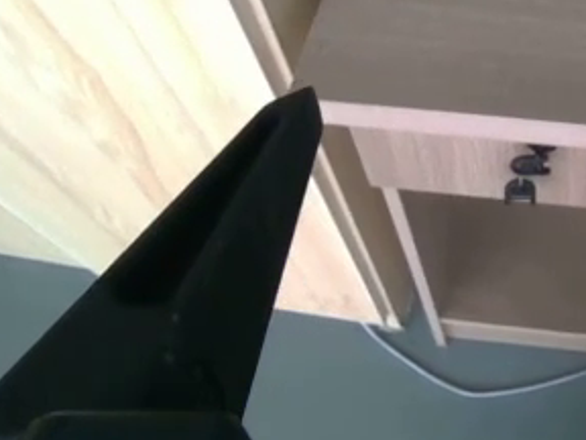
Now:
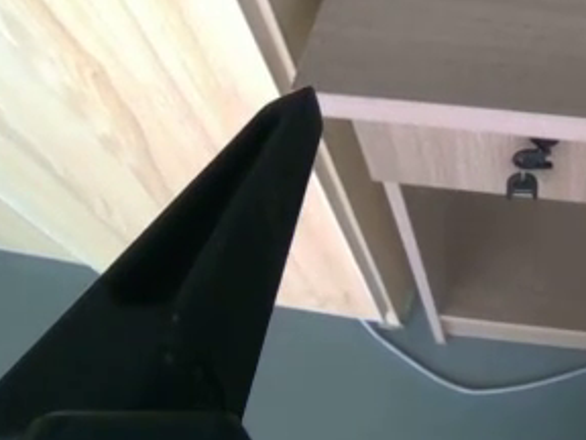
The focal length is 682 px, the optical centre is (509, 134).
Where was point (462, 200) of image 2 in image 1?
[461, 205]
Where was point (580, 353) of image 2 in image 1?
[581, 355]
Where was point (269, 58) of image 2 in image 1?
[266, 65]
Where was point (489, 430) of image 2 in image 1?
[490, 433]
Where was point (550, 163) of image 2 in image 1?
[548, 169]
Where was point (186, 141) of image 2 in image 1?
[184, 147]
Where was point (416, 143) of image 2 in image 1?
[413, 150]
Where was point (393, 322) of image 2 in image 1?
[394, 325]
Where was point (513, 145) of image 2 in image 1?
[511, 151]
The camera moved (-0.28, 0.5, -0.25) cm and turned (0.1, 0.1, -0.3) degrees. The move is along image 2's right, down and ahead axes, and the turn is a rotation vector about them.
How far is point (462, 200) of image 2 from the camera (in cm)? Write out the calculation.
Match in image 1: (461, 205)
Lens distortion: small
Without the rotation = (461, 205) rotated by (-0.1, -0.1, 0.3) degrees = (459, 206)
Shift in y = 206 - 200 = 6 px, too small to triangulate
Depth ≈ 105.0 cm
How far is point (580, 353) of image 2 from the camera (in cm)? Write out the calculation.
Match in image 1: (581, 355)
Lens distortion: small
Without the rotation = (581, 355) rotated by (-0.1, -0.1, 0.3) degrees = (579, 357)
Shift in y = 357 - 353 = 4 px, too small to triangulate
Depth ≈ 103.7 cm
